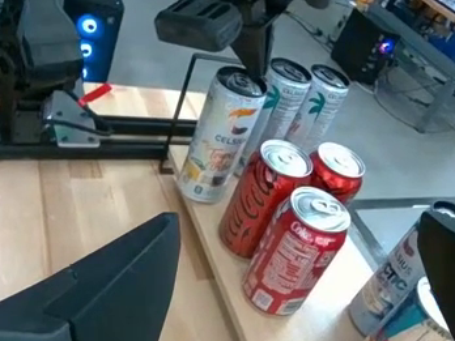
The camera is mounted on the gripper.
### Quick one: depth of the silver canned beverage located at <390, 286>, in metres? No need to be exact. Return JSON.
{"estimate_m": 0.40}

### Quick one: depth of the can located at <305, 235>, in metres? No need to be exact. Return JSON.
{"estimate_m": 0.35}

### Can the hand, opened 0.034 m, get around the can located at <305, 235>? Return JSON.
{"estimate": false}

